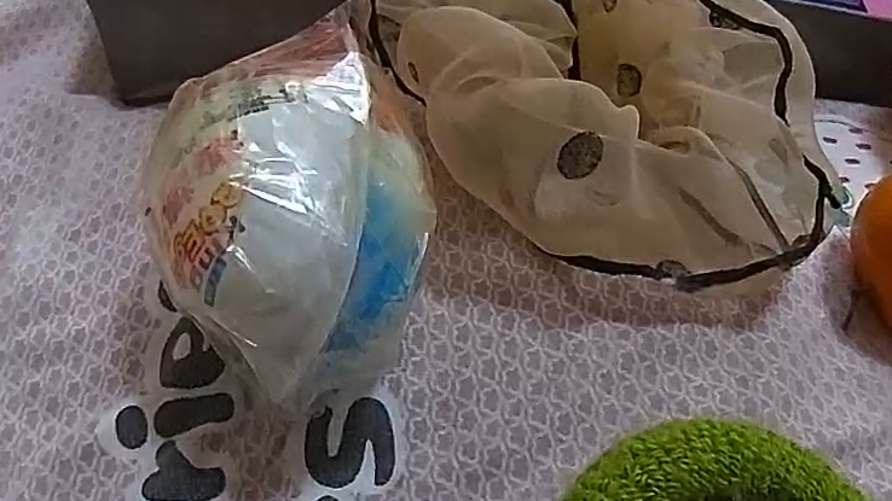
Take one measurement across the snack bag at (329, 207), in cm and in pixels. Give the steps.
Physical span: about 4.4 cm
Edge pixels: (167, 285), (422, 163)
Span in the image = sqrt((422 - 167)^2 + (285 - 163)^2) = 283 px
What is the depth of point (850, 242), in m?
0.148
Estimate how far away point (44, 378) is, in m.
0.130
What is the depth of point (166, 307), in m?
0.142
